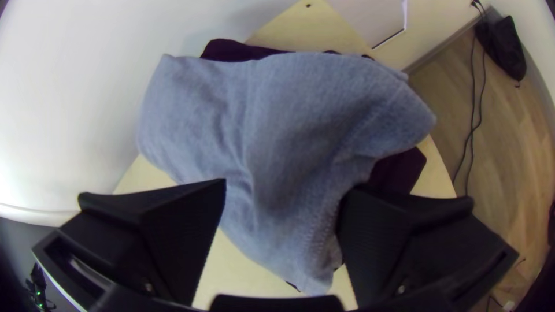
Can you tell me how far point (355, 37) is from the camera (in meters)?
0.195

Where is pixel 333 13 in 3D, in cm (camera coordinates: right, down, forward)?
(7.1, -15.0, 21.1)

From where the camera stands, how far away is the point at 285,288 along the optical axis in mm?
190

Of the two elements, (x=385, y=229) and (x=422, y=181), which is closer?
(x=385, y=229)

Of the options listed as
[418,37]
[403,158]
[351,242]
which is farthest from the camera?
[418,37]

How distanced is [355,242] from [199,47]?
398mm

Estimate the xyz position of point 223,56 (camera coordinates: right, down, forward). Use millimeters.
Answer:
(-65, -91, 219)

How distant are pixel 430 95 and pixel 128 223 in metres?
1.126

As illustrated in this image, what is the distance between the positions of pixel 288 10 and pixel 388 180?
0.842 feet

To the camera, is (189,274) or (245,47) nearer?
(189,274)

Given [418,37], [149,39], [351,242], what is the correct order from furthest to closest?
[418,37] > [149,39] > [351,242]

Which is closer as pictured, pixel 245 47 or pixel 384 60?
pixel 245 47

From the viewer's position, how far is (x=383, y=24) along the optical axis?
46.5 centimetres

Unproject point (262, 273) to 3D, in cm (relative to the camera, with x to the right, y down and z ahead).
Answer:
(-2.0, 18.2, 20.9)

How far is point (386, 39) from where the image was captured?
0.539 metres

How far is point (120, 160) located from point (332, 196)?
760mm

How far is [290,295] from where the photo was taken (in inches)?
7.29

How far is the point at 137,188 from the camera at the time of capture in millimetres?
418

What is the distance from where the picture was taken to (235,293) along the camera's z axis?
0.740 feet

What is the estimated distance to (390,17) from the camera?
44.4cm

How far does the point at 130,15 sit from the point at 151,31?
55 millimetres

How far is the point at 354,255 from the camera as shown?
0.228 ft
